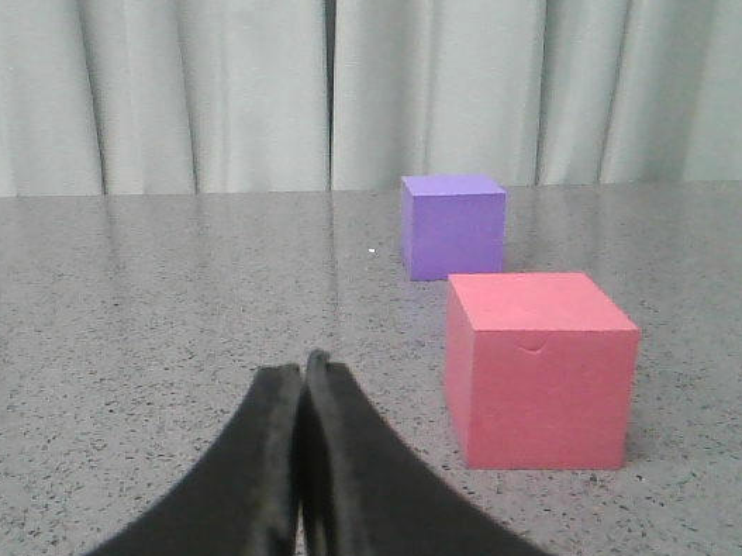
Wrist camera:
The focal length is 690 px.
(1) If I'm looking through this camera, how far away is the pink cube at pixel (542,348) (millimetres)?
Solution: 258mm or so.
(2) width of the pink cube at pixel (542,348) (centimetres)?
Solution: It measures about 7.5cm.
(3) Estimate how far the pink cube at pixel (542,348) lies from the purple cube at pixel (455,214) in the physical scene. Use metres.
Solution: Just about 0.204m.
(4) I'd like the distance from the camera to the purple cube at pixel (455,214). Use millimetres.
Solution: Depth: 453mm.
